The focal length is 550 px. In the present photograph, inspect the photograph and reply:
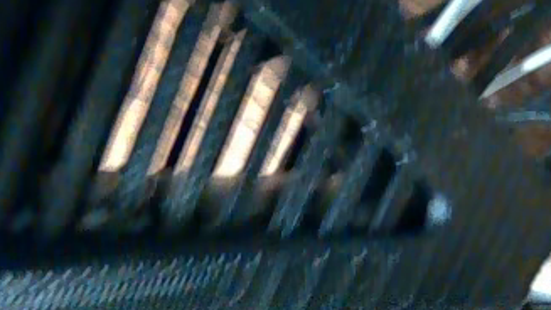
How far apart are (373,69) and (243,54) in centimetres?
1.0

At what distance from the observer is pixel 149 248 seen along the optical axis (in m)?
0.047

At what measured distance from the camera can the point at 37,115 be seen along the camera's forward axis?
44 mm

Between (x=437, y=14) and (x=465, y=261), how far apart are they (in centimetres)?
11.4

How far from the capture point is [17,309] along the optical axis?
44 millimetres

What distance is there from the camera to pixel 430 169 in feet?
0.156

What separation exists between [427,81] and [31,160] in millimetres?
32

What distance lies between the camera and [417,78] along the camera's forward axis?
0.146 feet

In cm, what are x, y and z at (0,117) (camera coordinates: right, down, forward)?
(-2.0, -0.3, 4.4)

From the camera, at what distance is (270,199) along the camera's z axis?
49 mm

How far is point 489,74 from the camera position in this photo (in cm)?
13.5

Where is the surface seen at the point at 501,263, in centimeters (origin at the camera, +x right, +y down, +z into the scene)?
(2.4, 1.1, 5.4)

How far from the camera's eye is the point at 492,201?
0.051m

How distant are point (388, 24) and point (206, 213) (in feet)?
0.073

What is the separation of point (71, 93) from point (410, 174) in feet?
0.093

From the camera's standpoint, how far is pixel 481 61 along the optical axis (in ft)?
0.463

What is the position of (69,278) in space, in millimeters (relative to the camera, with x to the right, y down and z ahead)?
(-16, 10, 45)
